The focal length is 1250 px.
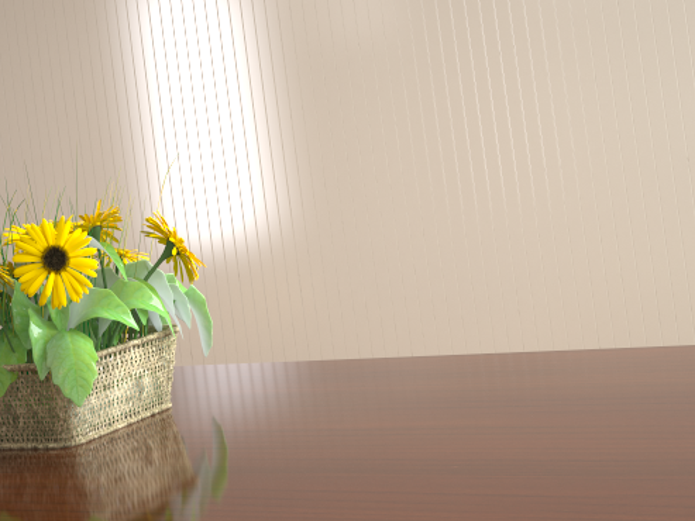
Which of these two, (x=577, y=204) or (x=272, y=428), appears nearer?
(x=272, y=428)

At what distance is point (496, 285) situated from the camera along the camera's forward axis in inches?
160

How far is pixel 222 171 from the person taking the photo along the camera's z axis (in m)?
4.54

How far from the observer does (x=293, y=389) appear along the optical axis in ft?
4.51

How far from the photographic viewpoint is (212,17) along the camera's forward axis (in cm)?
447

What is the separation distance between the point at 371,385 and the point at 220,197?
3.28 m

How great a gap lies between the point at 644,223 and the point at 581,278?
274mm

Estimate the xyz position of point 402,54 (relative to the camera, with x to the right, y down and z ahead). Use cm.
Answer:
(18, -69, 412)

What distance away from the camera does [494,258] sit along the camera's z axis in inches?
160

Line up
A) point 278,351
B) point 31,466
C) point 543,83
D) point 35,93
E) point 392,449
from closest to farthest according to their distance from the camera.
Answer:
point 392,449
point 31,466
point 543,83
point 278,351
point 35,93

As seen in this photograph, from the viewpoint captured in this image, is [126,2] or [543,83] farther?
[126,2]

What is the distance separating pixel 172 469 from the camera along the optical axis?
1.08 m

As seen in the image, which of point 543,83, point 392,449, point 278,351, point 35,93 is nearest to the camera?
point 392,449

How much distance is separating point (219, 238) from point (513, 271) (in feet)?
3.78

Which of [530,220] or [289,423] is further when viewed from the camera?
[530,220]

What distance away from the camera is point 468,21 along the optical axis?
398 centimetres

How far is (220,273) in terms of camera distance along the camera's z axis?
15.1ft

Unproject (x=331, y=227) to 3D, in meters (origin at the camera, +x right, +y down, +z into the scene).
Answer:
(-0.05, -0.12, 4.34)

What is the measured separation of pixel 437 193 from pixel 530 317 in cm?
51

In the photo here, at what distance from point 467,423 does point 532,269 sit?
2942 mm

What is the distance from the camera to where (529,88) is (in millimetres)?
3914

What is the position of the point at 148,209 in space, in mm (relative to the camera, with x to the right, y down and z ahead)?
(-745, -197, 4727)

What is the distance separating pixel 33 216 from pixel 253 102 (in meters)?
1.14
